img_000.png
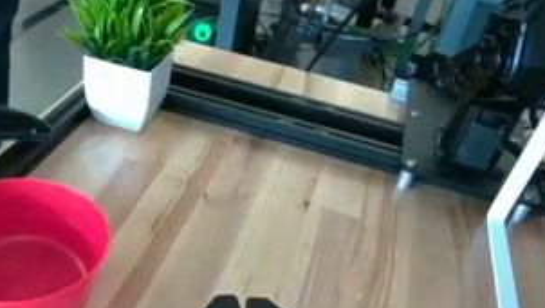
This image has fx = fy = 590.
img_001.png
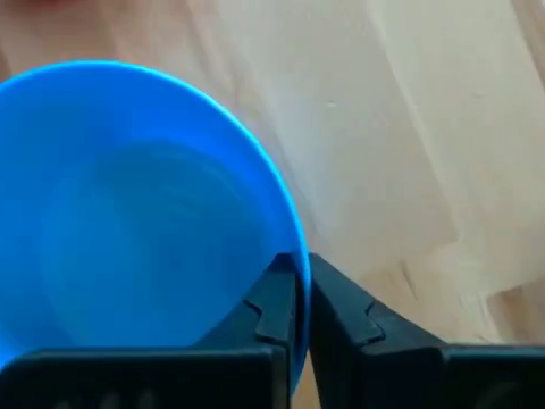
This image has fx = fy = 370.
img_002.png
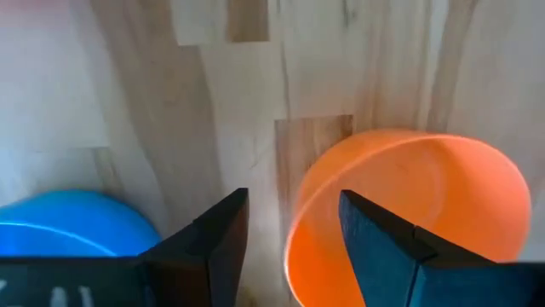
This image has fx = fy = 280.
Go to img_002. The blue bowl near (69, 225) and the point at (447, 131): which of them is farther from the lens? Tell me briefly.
The point at (447, 131).
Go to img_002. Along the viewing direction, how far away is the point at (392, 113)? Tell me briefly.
15.6cm, roughly.
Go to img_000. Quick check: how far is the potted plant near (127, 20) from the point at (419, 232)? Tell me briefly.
Approximately 31.5cm.
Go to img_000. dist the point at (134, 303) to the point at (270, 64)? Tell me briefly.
About 43.5cm.
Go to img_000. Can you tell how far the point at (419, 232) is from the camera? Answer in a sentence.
The point at (419, 232) sits about 53.0cm away.
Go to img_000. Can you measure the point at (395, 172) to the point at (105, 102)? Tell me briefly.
Close to 29.4cm.
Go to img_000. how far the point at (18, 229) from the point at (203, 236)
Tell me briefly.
Straight line: 14.1cm.
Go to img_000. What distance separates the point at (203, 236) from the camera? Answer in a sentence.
It's about 46.2cm away.
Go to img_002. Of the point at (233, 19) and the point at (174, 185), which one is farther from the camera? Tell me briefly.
the point at (174, 185)
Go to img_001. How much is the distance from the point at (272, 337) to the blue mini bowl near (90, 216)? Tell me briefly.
Roughly 10.1cm.
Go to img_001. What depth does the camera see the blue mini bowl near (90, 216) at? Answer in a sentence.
The depth is 13.4cm.
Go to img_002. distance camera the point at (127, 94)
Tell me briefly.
13.9cm, roughly.
